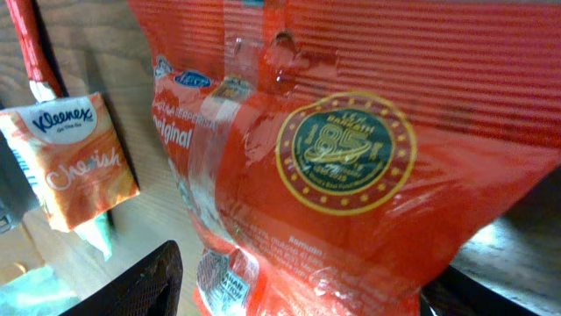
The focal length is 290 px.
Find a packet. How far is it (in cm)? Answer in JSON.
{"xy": [59, 131], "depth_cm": 16.1}
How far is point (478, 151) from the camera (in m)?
0.063
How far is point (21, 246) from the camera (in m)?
0.743
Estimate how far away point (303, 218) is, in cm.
7.2
